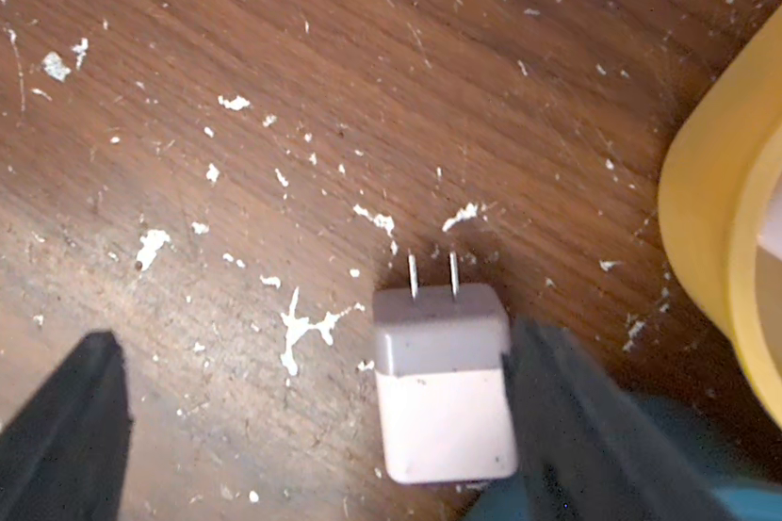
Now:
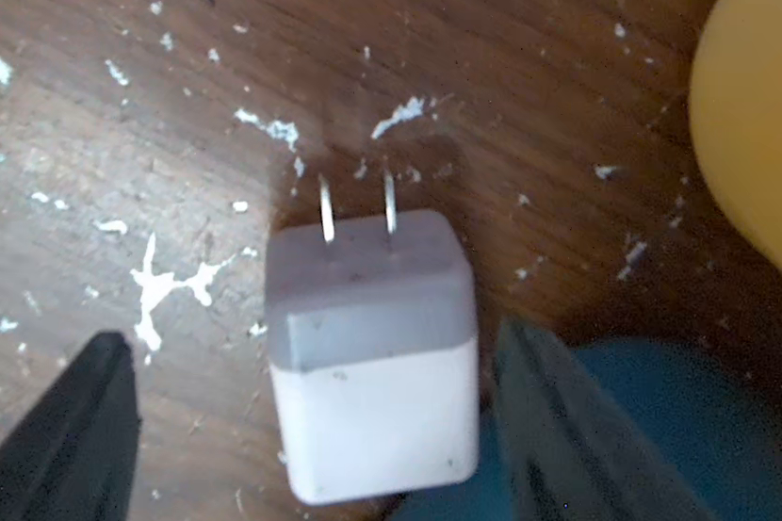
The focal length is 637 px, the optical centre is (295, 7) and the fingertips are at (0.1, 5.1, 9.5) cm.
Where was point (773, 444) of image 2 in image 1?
[749, 473]
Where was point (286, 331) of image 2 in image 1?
[385, 346]
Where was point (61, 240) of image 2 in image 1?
[238, 289]
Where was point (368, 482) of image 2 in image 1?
[441, 470]
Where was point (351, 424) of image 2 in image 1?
[429, 420]
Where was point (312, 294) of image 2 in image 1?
[402, 324]
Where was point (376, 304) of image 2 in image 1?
[444, 332]
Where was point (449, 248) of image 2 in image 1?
[494, 304]
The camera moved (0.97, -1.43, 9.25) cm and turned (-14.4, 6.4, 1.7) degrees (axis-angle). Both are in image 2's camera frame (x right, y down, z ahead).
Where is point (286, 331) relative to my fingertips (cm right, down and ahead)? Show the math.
Same point in image 1: (385, 346)
Lens distortion: small
Without the rotation = (385, 346) rotated by (14.4, -6.4, -1.7) degrees = (315, 158)
Shift in y = 158 - 331 = -173 px
Pixels from centre = 158 - 7 = 151 px
Depth = (focal length * move down - pixels from centre * move ahead) / shift = (637 * (-1.43) - 151 * 9.25) / (-173) = (-910.91 - 1396.75) / (-173) = -2307.66 / (-173) = 13.3 cm
Right of the camera ~ -0.2 cm
Down from the camera ~ 6.4 cm
From the fingertips = (right, down, depth) - fingertips = (-0.2, 6.4, 13.3) - (0.1, 5.1, 9.5) = (-0.3, 1.3, 3.8) cm
Between the fingers? no
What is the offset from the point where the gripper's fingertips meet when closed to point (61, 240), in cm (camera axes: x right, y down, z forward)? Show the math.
Same point in image 1: (238, 289)
Lens distortion: small, but non-square pixels can throw off triangulation
Depth by eye ~ 14.6 cm
Right of the camera ~ -5.4 cm
Down from the camera ~ 5.0 cm
From the fingertips = (right, down, depth) - fingertips = (-5.4, 5.0, 14.6) - (0.1, 5.1, 9.5) = (-5.5, -0.1, 5.1) cm
Between the fingers? no
